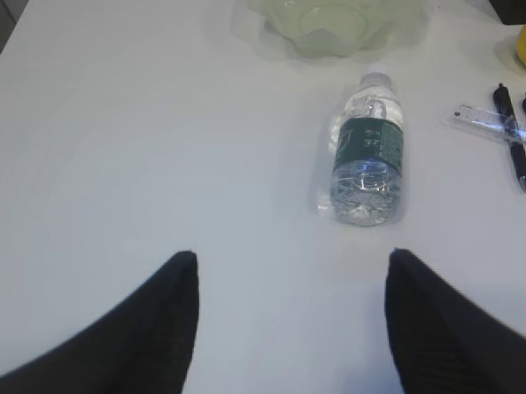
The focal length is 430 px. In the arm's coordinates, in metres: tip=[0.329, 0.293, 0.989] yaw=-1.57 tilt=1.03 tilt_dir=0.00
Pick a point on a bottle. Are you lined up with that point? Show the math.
Bottle: at (367, 172)
Spot straight below the gripper: below the image
Gap right in the image ≈ 0.065 m
Gap up in the image ≈ 0.168 m
Image right, in the arm's axes = (cos(yaw), sin(yaw)) = (cos(-1.57), sin(-1.57)) = (0.001, -1.000)
Image up, in the arm's axes = (-sin(yaw), cos(yaw)) = (1.000, 0.001)
Move = gap right × image right + gap up × image up = 0.065 × (0.001, -1.000) + 0.168 × (1.000, 0.001) = (0.168, -0.065) m
Target = tip + move = (0.329, 0.293) + (0.168, -0.065) = (0.497, 0.228) m
Distance to move = √(0.168² + (-0.065)²) = 0.180 m
Lined up (within 0.02 m)? 0.180 ≥ 0.02, so no
